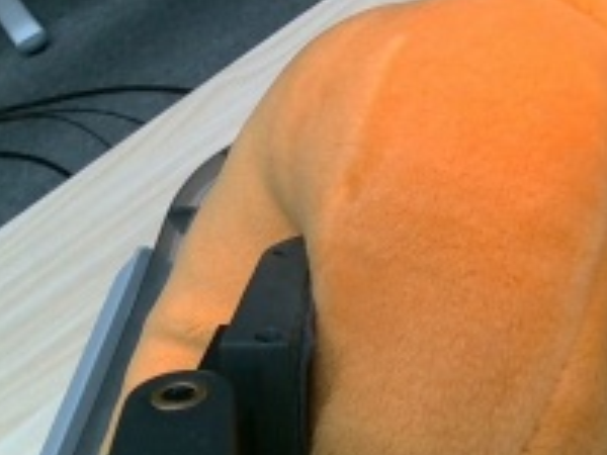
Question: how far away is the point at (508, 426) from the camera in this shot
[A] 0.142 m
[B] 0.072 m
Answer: [B] 0.072 m

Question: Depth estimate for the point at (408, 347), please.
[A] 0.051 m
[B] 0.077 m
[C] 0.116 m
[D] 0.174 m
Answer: [B] 0.077 m

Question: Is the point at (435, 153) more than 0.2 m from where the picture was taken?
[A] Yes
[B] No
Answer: [B] No

